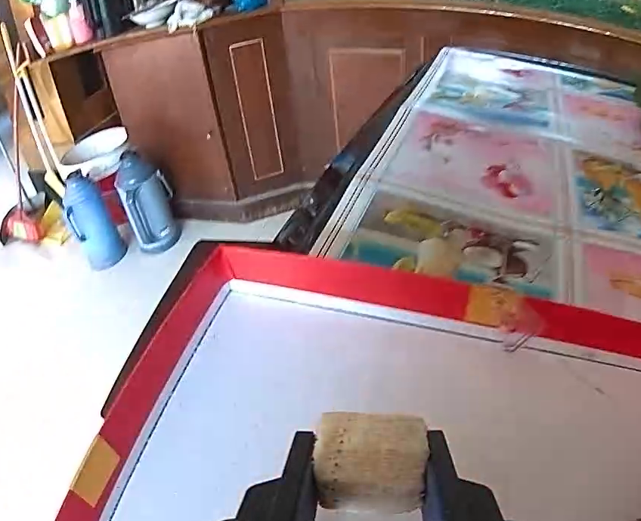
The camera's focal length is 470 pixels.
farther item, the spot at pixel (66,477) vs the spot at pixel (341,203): The spot at pixel (66,477).
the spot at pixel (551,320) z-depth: 18.7 centimetres.
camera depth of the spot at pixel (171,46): 119.5 centimetres.
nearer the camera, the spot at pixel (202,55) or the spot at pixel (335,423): The spot at pixel (335,423).
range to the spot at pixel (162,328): 18.7 centimetres.
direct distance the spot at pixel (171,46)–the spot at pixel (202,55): 10.3 centimetres.
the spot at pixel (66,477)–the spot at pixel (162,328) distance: 105.4 centimetres.
